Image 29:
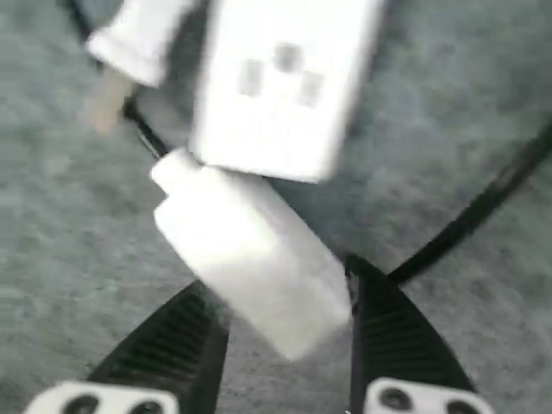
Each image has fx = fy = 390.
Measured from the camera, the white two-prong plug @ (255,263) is 0.094m away.
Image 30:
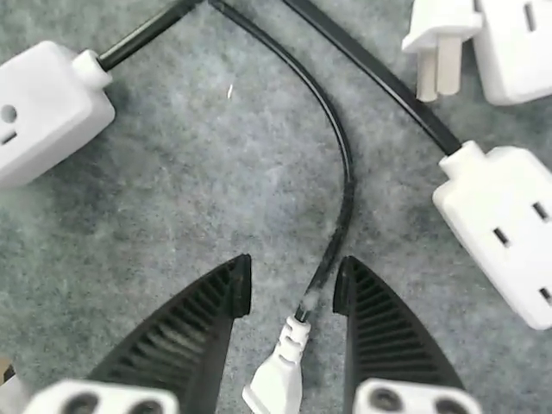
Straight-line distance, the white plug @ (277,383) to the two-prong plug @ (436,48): 0.121m.
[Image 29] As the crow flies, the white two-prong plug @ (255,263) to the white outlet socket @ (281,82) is 0.043m.
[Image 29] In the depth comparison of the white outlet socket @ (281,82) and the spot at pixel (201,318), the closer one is the white outlet socket @ (281,82).
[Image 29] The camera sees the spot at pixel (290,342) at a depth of 0.102m.
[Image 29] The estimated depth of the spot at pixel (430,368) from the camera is 0.083m.
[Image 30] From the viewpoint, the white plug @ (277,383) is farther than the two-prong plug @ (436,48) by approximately 0.034m.
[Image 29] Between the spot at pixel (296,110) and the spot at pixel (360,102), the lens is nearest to the spot at pixel (296,110).
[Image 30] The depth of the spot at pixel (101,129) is 0.134m.
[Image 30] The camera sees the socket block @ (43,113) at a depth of 0.121m.
